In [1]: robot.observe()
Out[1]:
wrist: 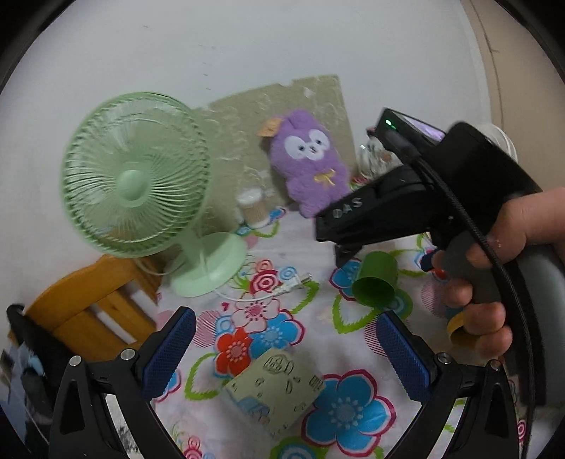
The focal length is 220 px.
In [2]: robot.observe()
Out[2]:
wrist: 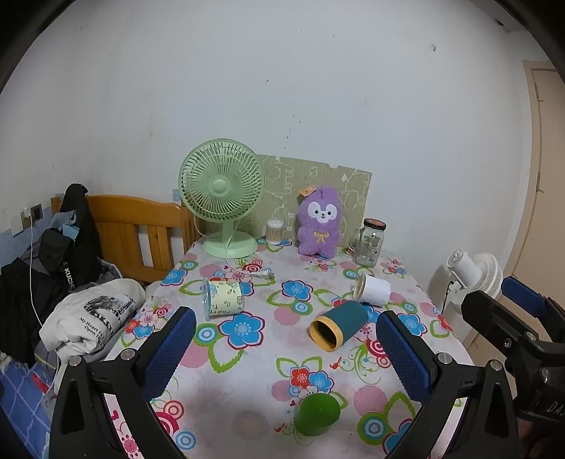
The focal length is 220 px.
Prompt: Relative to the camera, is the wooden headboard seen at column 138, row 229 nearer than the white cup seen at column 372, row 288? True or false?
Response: false

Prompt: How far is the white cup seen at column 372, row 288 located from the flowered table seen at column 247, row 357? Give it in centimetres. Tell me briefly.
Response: 29.6 cm

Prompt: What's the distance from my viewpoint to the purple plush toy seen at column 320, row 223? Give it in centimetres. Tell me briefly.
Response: 64.3 cm from the camera.

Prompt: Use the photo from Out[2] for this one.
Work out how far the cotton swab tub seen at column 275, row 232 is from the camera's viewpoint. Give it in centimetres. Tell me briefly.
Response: The depth is 70.9 cm.

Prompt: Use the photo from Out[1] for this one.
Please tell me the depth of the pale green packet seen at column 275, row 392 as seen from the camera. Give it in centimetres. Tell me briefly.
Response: The camera is 13.5 cm from the pale green packet seen at column 275, row 392.

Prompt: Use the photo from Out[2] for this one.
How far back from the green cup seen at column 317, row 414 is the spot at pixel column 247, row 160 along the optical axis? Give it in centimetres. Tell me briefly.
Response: 28.0 cm.

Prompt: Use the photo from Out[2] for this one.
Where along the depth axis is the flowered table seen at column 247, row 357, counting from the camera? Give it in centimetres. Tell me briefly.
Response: 31.6 cm from the camera.

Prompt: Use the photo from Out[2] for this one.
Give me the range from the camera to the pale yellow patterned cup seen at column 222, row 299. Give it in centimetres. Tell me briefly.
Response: 36.5 cm or so.

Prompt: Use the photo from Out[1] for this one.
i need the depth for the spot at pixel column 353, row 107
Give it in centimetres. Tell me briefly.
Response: I'd estimate 45.2 cm.

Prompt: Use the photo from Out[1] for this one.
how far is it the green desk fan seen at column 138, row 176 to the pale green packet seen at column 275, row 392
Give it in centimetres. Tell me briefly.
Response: ~24.7 cm

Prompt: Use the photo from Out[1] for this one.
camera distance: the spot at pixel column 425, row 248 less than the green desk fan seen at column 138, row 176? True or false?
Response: false

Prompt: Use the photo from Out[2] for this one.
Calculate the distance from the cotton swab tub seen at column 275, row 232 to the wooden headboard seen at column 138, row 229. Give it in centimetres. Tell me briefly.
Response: Around 56.6 cm, point to point.

